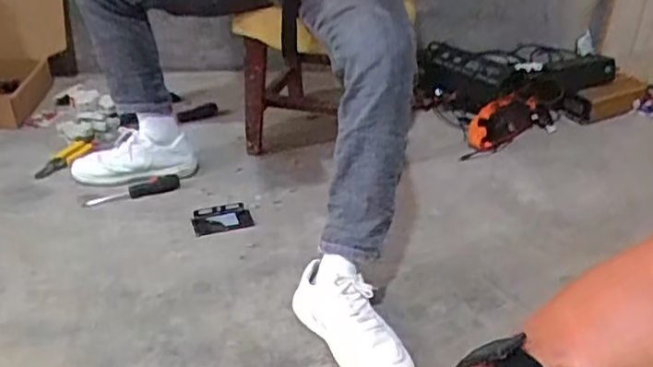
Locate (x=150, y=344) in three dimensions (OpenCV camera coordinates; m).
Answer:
(-0.269, 0.246, 1.013)

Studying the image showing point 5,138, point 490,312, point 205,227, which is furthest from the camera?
point 5,138

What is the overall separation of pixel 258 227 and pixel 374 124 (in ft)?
1.276

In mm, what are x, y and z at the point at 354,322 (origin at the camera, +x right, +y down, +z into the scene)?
(41, 202, 967)

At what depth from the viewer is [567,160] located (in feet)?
4.930

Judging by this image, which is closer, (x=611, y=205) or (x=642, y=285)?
(x=642, y=285)

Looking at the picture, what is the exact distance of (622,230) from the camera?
51.46 inches

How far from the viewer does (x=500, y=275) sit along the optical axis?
1.171 metres

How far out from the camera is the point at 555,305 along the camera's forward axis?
36.1 cm

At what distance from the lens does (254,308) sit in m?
1.091

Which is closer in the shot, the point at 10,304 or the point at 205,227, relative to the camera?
the point at 10,304

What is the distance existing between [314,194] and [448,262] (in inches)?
12.61

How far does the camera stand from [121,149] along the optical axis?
137.6 centimetres

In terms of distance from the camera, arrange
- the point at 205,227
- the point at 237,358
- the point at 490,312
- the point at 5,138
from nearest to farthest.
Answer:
the point at 237,358 → the point at 490,312 → the point at 205,227 → the point at 5,138

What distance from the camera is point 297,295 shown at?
106.7 centimetres

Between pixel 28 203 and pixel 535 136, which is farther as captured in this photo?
pixel 535 136

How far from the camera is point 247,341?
102.3 cm

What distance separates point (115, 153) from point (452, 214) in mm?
700

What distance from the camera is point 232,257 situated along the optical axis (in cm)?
118.6

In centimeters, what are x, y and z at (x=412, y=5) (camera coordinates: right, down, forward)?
(18.4, -38.0, 141.2)

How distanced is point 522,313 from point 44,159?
3.452 ft

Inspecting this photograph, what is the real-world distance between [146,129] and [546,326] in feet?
3.713

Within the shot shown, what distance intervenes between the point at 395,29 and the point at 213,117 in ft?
2.450
